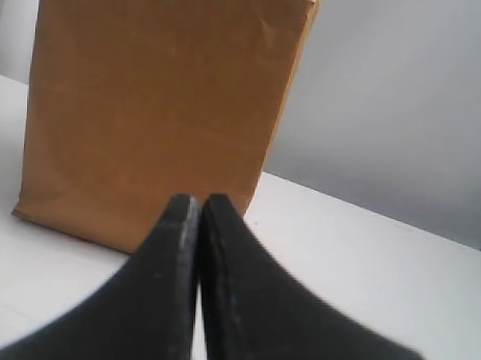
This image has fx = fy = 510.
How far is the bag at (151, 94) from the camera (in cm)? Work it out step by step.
Real size: about 20.4 cm
Edges: (33, 55), (272, 134)
Size in pixels = sqrt((272 - 33)^2 + (134 - 55)^2) = 252 px
Depth = focal length * real size / size in pixels = 510 * 20.4 / 252 = 41.3 cm
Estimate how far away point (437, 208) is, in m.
0.745
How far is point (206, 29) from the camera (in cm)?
37.9
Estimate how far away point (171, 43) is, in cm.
38.9
